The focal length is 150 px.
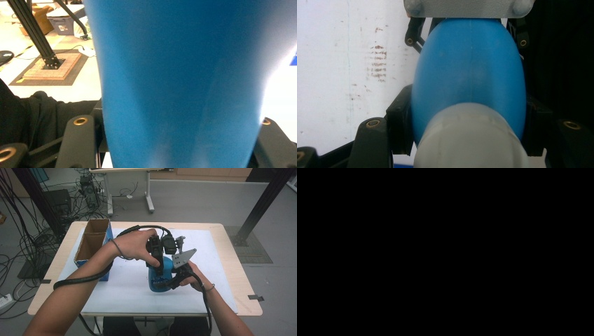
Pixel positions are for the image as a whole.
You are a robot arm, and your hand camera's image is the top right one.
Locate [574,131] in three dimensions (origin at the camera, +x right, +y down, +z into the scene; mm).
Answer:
(53, 19, 62)

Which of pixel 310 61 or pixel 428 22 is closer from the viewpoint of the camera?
pixel 428 22

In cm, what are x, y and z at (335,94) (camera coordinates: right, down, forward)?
(-23.3, 2.3, 32.1)

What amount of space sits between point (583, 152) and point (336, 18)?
0.38 metres

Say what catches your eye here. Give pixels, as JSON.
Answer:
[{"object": "pale translucent cap", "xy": [470, 139]}]

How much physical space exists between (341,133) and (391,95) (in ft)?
0.49

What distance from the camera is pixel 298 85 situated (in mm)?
321

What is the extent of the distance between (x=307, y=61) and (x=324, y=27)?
0.270ft

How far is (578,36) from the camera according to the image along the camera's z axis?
1.013ft

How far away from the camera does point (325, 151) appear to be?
347 millimetres

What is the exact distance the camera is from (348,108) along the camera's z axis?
0.33 metres

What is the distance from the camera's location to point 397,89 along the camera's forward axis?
31.2 cm

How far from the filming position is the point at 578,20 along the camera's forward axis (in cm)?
30.4

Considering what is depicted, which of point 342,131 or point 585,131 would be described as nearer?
point 585,131

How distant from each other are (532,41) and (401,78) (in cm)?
30.4

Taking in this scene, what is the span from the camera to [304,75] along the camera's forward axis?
31.7 cm

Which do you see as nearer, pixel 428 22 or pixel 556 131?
pixel 556 131

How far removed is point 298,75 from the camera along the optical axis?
317mm
